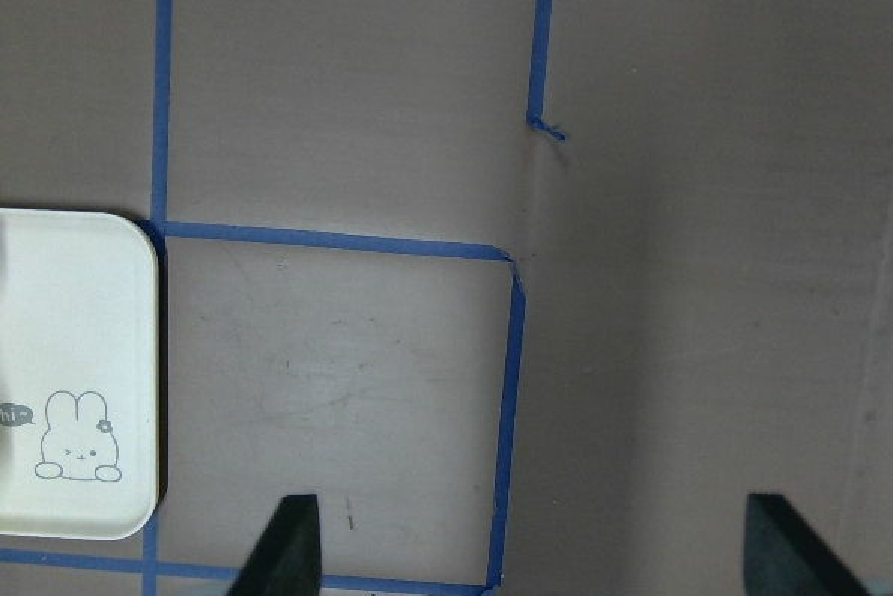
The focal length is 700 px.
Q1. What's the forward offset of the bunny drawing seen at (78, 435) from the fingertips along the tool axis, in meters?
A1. ~0.301 m

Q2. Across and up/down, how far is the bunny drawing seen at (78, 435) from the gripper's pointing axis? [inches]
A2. Left 11.4 in / down 3.9 in

